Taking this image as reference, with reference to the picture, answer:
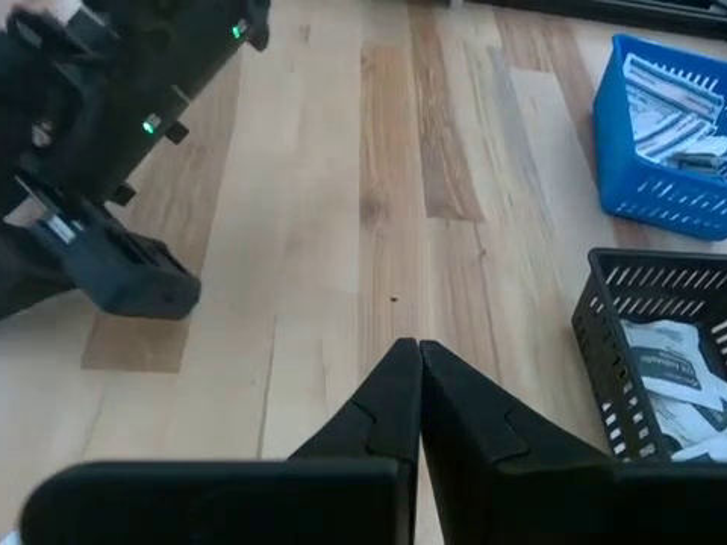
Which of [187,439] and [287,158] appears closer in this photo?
[187,439]

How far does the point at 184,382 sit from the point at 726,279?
29.0 cm

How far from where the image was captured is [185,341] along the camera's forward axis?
0.800ft

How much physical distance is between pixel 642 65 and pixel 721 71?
0.207 feet

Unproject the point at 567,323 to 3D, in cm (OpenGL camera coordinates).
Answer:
(11.9, -3.0, -28.4)

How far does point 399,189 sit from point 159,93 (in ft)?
0.524

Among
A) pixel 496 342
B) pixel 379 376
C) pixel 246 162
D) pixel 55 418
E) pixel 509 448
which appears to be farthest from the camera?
pixel 246 162

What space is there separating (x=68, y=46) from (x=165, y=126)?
45 millimetres

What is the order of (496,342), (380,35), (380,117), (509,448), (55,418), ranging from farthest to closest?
(380,35)
(380,117)
(496,342)
(55,418)
(509,448)

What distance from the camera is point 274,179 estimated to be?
12.35 inches

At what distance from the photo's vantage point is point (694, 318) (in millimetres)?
285

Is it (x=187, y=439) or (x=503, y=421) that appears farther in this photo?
(x=187, y=439)

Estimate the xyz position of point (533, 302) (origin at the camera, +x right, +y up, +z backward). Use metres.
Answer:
(0.101, -0.017, -0.289)

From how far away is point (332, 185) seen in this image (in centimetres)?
31.8

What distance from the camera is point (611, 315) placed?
226 mm

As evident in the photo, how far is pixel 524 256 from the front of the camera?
308mm

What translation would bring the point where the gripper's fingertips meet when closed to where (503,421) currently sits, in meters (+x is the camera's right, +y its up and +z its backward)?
(0.007, -0.002, 0.042)

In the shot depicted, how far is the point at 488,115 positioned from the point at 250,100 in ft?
0.597

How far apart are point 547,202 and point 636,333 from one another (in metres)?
0.110

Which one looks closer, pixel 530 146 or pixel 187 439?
pixel 187 439

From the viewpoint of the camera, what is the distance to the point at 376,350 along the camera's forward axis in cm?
25.6

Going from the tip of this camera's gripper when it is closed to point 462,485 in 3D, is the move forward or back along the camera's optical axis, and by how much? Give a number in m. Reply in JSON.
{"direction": "back", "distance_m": 0.038}

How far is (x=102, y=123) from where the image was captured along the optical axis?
0.206m

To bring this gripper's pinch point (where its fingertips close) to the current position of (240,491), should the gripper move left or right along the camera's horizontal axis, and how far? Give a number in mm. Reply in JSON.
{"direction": "left", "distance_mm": 21}

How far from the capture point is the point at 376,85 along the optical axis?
385 millimetres

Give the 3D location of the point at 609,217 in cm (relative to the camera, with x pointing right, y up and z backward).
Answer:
(17.2, 3.9, -33.9)

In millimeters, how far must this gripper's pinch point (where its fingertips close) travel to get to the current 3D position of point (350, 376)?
142
